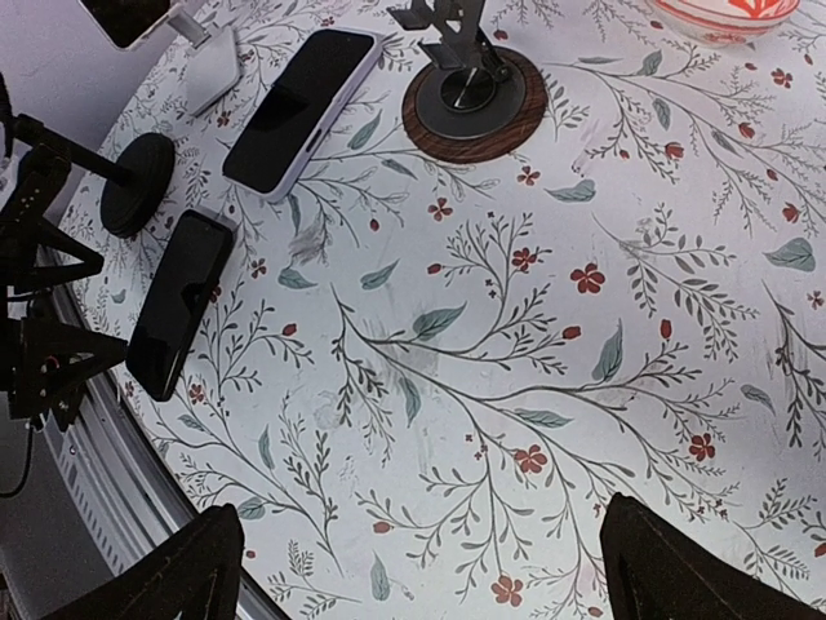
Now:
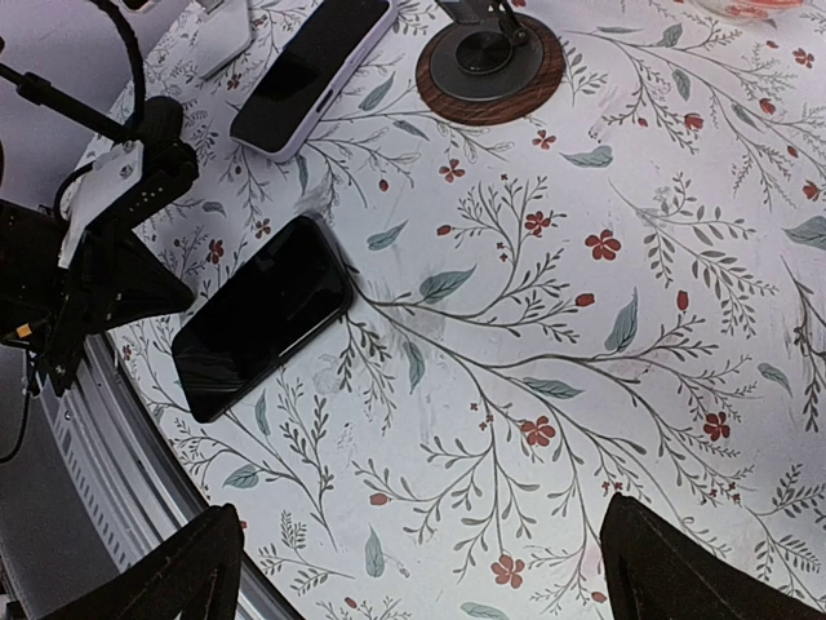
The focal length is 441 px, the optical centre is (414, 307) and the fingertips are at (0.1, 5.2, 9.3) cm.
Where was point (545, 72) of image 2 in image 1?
[528, 108]
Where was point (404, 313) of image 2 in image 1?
[399, 350]
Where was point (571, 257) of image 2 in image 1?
[557, 292]
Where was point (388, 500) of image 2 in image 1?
[390, 528]
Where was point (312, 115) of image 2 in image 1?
[303, 154]
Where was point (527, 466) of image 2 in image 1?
[521, 493]
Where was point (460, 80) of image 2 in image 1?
[445, 119]
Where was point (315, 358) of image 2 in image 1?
[315, 395]
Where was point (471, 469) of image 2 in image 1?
[468, 497]
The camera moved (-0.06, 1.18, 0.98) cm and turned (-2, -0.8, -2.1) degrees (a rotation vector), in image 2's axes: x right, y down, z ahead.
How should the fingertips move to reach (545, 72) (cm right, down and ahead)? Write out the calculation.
Match in image 1: (528, 108)
Lens distortion: too large to triangulate
Estimated depth: about 22.1 cm
Right of the camera: about 7.5 cm
Down from the camera: about -13.5 cm
From the fingertips = (right, down, depth) - fingertips = (7.5, -13.5, 22.1) - (0.1, 5.2, 9.3) = (7.4, -18.7, 12.8) cm
Between the fingers? no
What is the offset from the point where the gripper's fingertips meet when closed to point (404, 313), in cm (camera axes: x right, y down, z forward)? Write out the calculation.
Match in image 1: (399, 350)
Lens distortion: small
With the camera's turn undone = (399, 350) rotated by (2, 0.8, 2.1) degrees = (404, 334)
Shift in y = 334 - 313 = 21 px
Pixels from centre = 334 - 307 = 27 px
Depth = (focal length * move down - pixels from centre * move ahead) / shift = (441 * 1.18 - 27 * 0.98) / 21 = (520.38 - 26.46) / 21 = 493.92 / 21 = 23.5 cm
Right of the camera = (x - centre x) * depth / focal length = (404 - 414) * 23.5 / 441 = -0.5 cm
Down from the camera = (y - centre y) * depth / focal length = (313 - 307) * 23.5 / 441 = 0.3 cm
From the fingertips = (right, down, depth) - fingertips = (-0.5, 0.3, 23.5) - (0.1, 5.2, 9.3) = (-0.6, -4.9, 14.2) cm
Between the fingers? no
